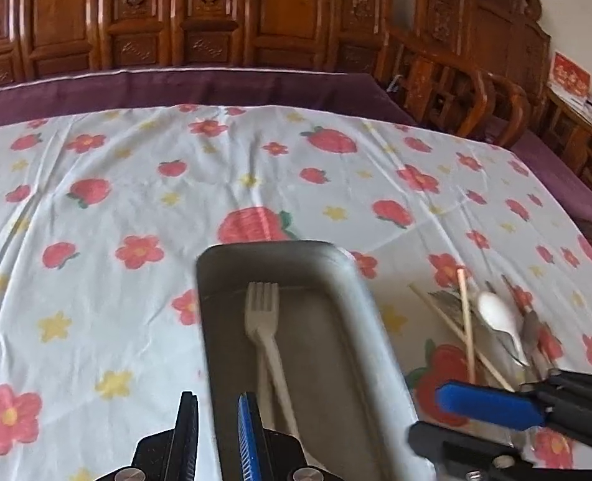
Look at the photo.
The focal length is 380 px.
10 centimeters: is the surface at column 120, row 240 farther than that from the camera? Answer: Yes.
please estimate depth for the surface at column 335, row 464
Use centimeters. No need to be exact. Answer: 23
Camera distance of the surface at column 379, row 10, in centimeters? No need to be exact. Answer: 112
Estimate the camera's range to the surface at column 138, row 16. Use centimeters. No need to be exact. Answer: 97
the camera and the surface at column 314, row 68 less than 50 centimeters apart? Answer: No.
